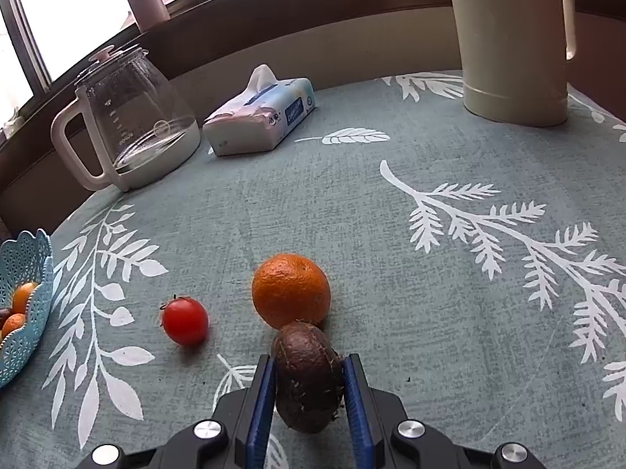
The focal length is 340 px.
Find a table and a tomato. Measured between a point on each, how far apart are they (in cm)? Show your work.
Table: at (479, 299), depth ≈ 15.5 cm
Tomato: at (185, 321), depth ≈ 18.1 cm
Offset in the image plane ≈ 15.3 cm
Depth offset = 18.1 - 15.5 = 2.6 cm
Straight-line distance = √(offset in the image plane² + depth offset²) = √(15.3² + 2.6²) = 15.5 cm
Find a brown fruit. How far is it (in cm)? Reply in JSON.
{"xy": [306, 383], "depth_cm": 10.9}
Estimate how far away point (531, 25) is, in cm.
19.9
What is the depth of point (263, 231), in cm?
24.9
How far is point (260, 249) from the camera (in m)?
0.235
